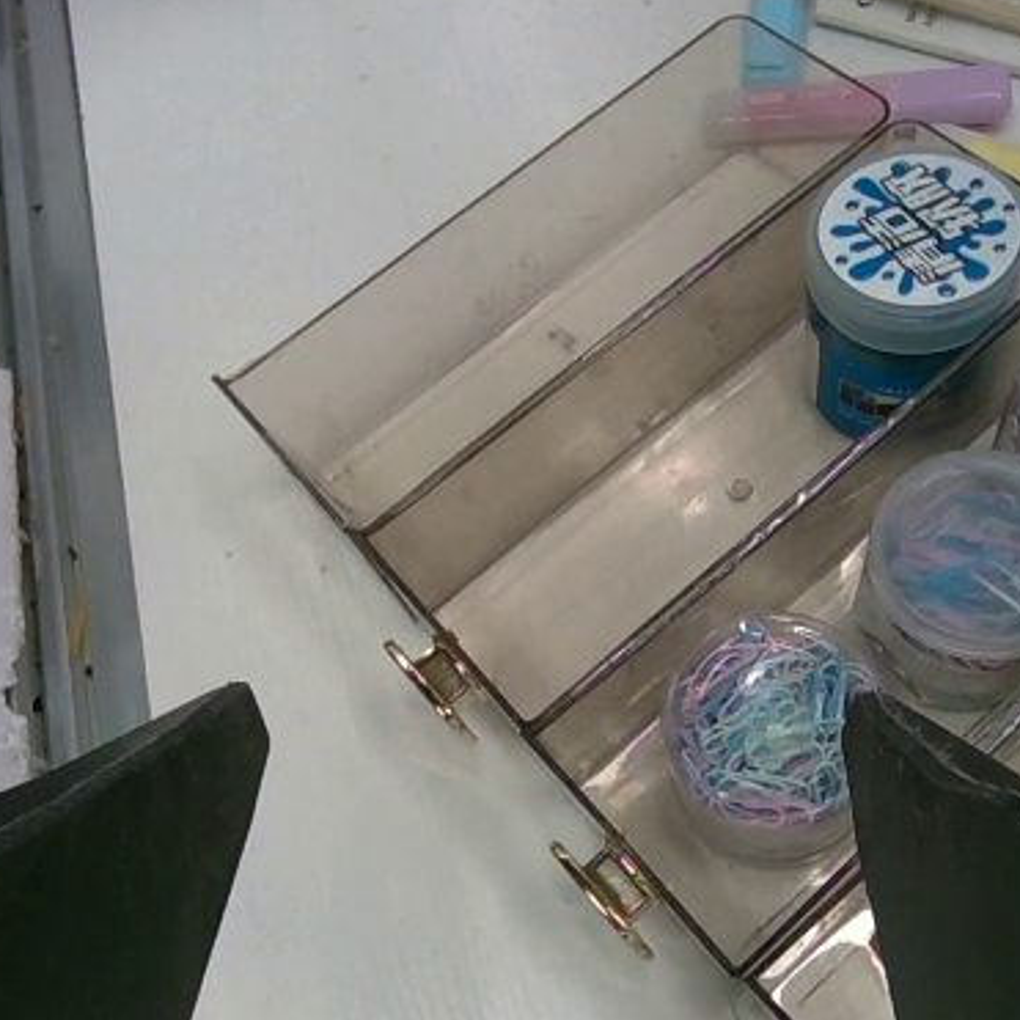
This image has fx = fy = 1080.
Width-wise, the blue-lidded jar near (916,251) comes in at 7.1 cm.
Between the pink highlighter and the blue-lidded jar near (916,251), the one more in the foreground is the blue-lidded jar.
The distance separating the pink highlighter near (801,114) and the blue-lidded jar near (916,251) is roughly 14.1 cm.
